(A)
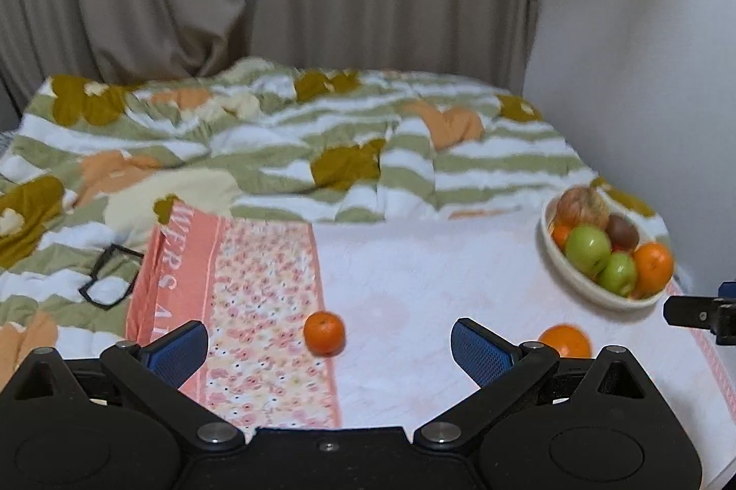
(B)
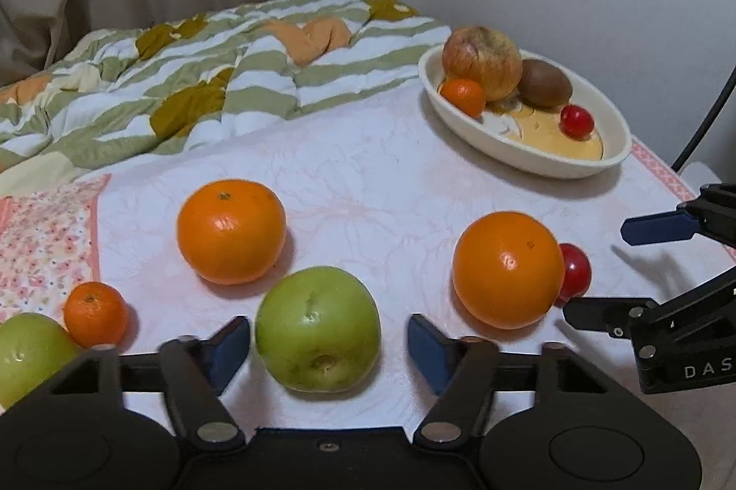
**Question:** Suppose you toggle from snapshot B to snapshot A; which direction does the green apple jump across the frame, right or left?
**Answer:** Right.

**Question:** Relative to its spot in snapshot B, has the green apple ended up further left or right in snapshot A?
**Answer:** Right.

